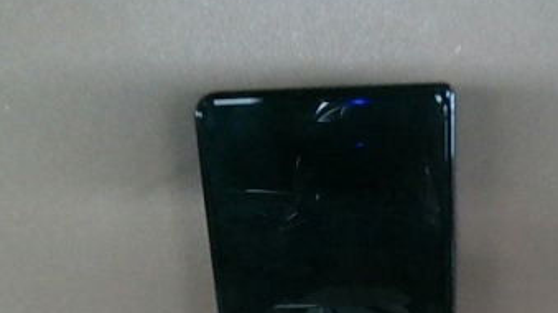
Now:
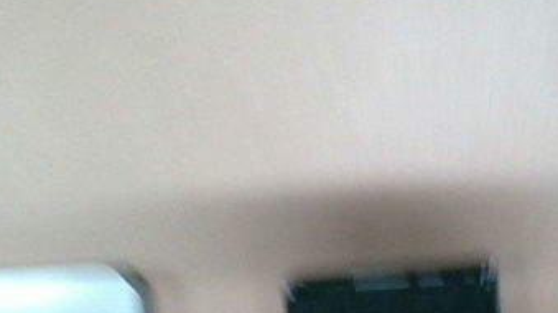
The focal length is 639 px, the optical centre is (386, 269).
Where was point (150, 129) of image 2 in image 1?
out of view
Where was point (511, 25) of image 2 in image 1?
out of view
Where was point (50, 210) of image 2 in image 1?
out of view
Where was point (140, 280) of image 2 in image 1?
out of view
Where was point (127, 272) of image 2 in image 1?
out of view
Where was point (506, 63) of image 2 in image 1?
out of view
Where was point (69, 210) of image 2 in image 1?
out of view
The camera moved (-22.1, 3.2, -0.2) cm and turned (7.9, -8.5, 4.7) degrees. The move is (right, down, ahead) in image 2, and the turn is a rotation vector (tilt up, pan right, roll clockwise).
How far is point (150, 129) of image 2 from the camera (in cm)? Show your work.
In image 1: out of view, so can't triangulate
Estimated depth ≈ 21.8 cm
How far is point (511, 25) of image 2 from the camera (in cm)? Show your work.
In image 1: out of view, so can't triangulate
Estimated depth ≈ 20.2 cm
